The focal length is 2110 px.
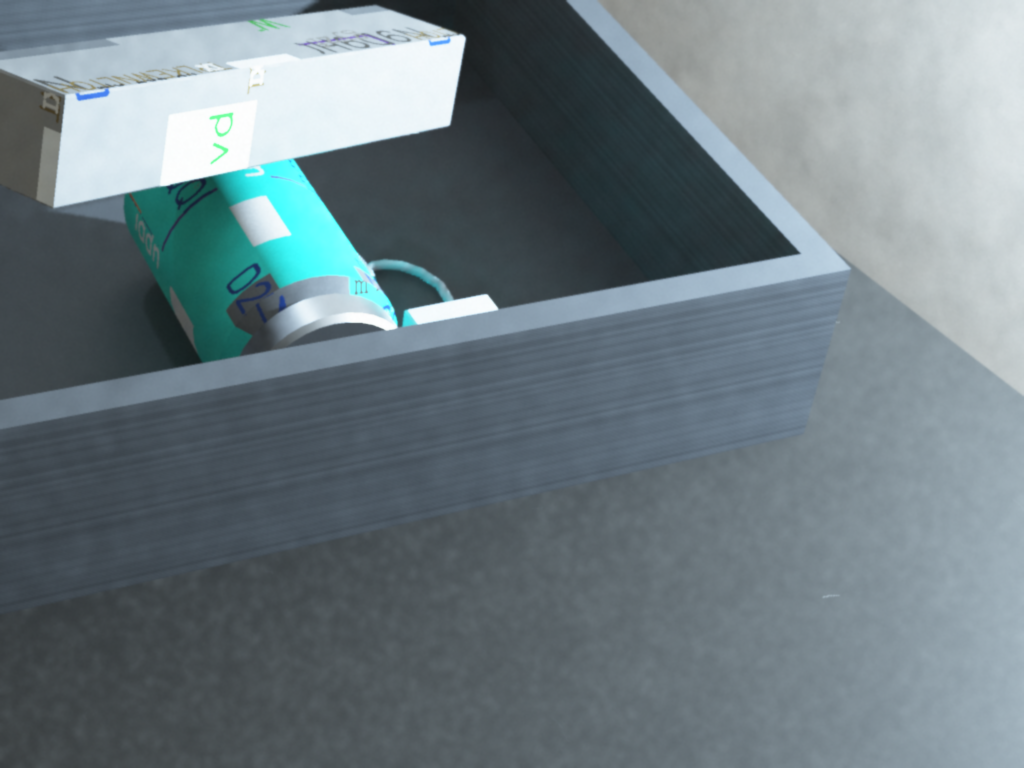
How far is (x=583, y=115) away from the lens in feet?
2.82

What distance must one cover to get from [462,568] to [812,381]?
6.01 inches

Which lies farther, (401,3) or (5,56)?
(401,3)

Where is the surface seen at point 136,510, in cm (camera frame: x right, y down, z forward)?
(-11.6, 3.9, 65.2)

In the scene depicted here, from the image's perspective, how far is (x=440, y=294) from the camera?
0.81 m

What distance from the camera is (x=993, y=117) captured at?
4.017 ft

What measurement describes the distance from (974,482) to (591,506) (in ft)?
0.48

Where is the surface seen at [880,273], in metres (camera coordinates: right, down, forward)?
(0.233, -0.070, 1.337)

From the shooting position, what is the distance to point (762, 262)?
2.387 ft

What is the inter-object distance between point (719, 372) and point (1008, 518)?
11.9 centimetres

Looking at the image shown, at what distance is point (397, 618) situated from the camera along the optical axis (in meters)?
0.68

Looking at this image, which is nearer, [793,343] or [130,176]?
[130,176]

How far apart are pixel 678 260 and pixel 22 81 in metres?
0.28

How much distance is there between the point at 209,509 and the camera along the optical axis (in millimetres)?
666

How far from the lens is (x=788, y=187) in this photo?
1.38m

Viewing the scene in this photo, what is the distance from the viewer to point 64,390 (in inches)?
24.61

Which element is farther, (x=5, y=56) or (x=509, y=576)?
(x=509, y=576)
